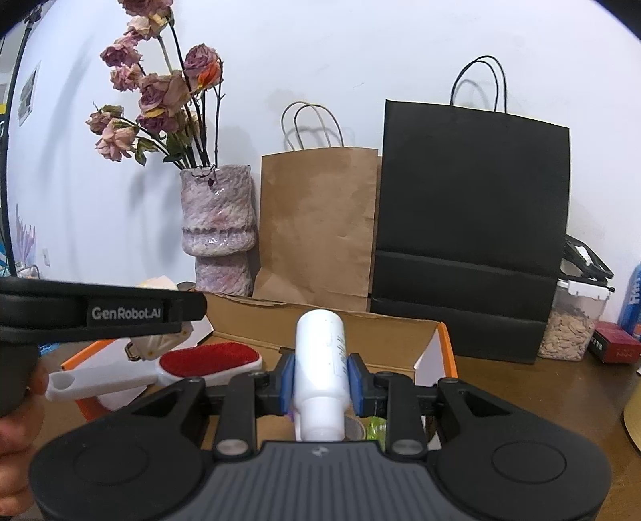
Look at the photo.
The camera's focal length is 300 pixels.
### From the camera's viewpoint, is the spot at (400, 195) closer in than the spot at (306, 157)?
yes

### Find the distance between the spot at (442, 262) and the camera.
about 35.0 cm

### Is the spot at (347, 165) more in the foreground than the spot at (278, 275)?
yes

### How far off is the spot at (513, 73) from whoever took this picture?
about 30.5 cm

### From where this photo was taken, how far away is the spot at (198, 65)?
about 27.9 cm

